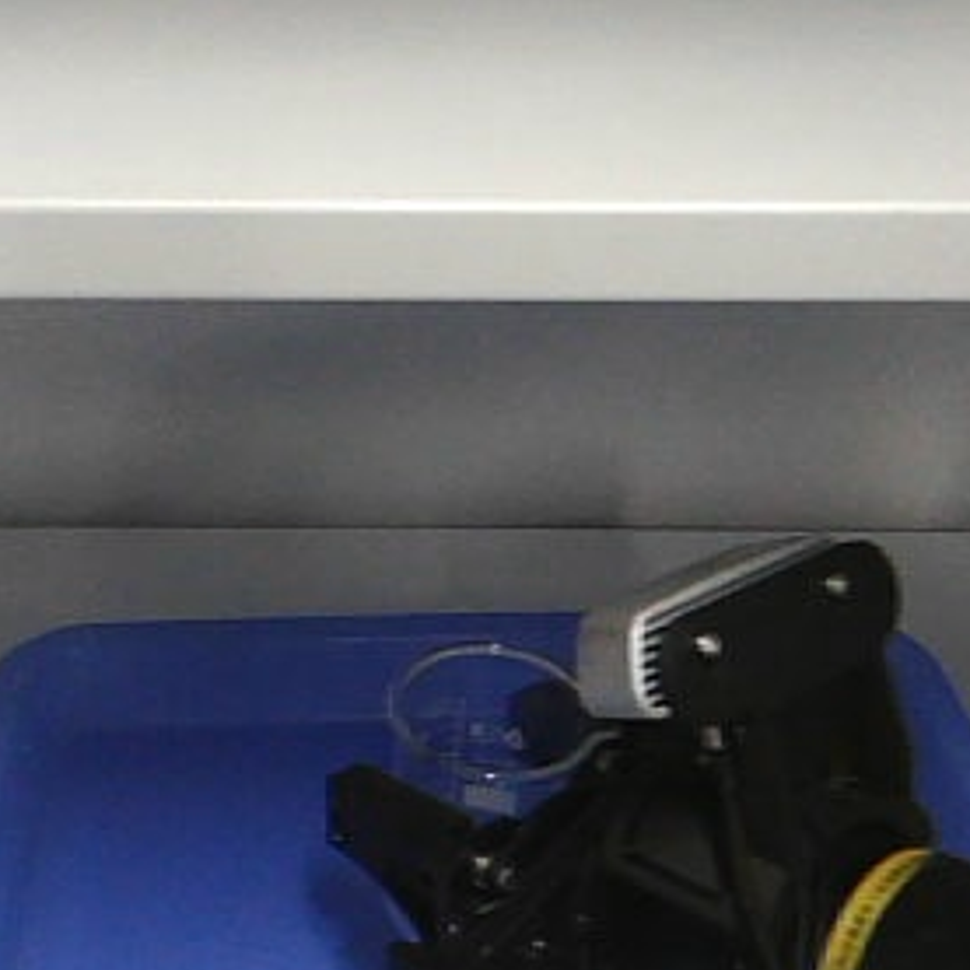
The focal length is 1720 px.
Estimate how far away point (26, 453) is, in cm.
74.1
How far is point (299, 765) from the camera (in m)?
0.599
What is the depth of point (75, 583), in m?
0.702
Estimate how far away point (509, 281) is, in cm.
31.3
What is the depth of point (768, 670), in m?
0.382
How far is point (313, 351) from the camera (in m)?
0.723
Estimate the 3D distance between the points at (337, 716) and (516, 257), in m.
0.335
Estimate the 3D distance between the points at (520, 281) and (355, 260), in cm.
3.0
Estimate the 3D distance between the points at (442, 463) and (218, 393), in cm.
10.1
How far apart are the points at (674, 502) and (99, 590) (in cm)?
25.0
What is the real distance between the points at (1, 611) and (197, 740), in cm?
12.0
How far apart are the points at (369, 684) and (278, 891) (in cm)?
9.4
